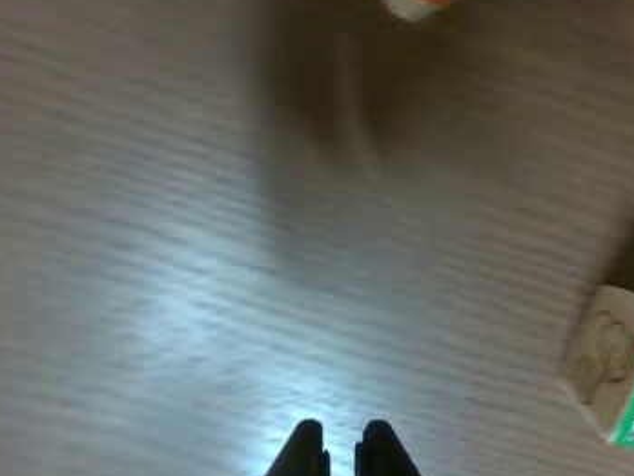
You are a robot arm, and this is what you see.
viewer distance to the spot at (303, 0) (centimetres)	13.5
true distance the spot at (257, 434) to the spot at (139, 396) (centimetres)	3.4
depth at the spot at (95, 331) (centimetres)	15.6
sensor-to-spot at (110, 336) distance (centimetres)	15.6
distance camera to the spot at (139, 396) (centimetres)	16.1
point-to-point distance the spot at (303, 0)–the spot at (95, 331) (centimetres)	9.8
